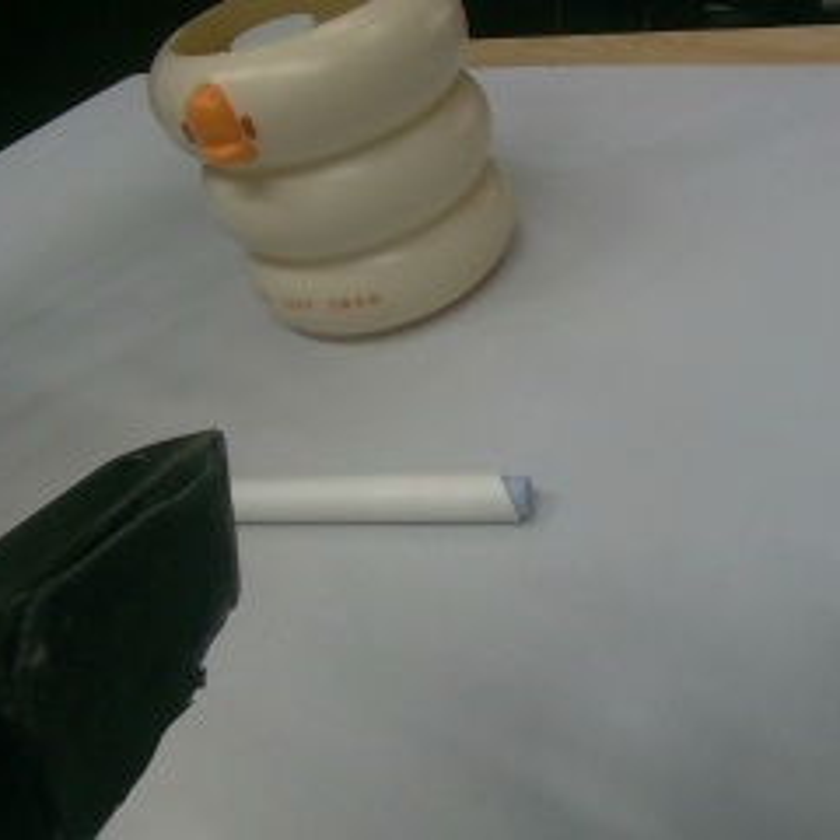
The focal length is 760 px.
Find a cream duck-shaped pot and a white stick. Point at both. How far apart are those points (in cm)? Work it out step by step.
Cream duck-shaped pot: pixel (330, 120), depth ≈ 21.3 cm
White stick: pixel (463, 498), depth ≈ 19.6 cm
Gap across the image ≈ 11.1 cm
Depth gap = 21.3 - 19.6 = 1.7 cm
Straight-line distance = √(gap across the image² + depth gap²) = √(11.1² + 1.7²) = 11.2 cm
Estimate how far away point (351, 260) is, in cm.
24.5
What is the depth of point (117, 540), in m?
0.06
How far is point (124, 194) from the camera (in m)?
0.43
